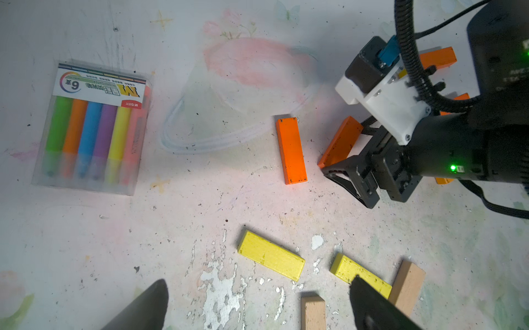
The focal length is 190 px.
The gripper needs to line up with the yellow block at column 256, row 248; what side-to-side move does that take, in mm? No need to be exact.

4mm to the left.

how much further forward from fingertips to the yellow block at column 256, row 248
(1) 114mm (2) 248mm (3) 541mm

1

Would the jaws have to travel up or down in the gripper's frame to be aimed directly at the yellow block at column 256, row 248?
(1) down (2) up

1

